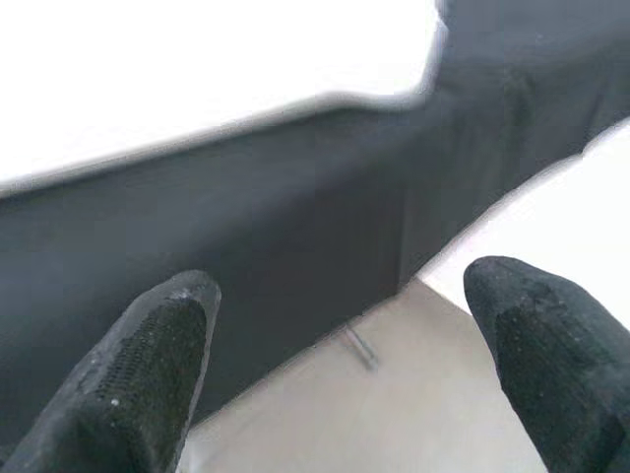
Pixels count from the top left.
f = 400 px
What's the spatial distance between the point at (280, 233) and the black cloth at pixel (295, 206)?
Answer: 1.4 centimetres.
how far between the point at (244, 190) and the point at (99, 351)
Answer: 11.5 centimetres.
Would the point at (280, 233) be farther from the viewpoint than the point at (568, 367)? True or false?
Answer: True.
